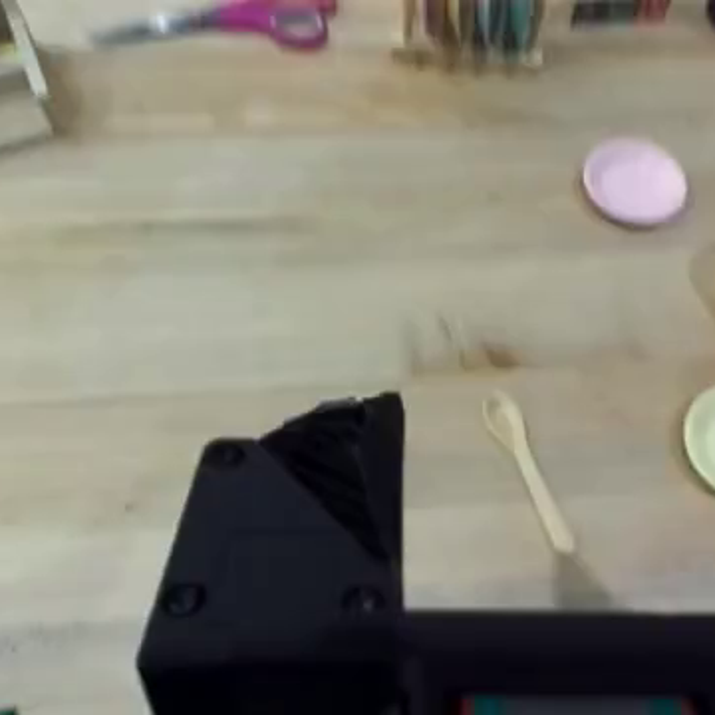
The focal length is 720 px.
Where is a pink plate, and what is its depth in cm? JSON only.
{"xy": [634, 175], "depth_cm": 56.3}
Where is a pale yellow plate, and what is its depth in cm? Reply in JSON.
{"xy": [714, 453], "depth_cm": 46.5}
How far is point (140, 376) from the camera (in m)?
0.469
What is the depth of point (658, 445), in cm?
46.9
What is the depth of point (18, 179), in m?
0.533
